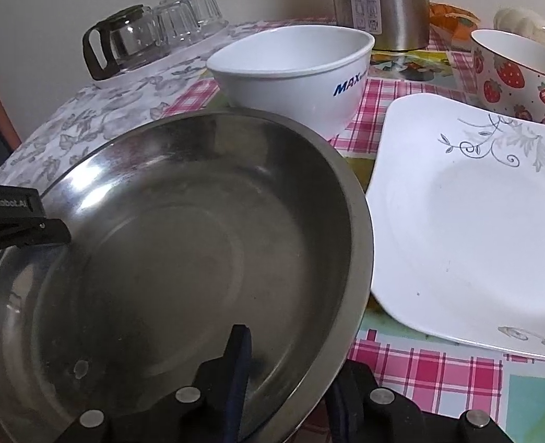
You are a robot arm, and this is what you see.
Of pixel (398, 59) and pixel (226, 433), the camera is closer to pixel (226, 433).
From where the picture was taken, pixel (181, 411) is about 6.6 cm away.
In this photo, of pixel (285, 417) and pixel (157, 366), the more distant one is pixel (157, 366).
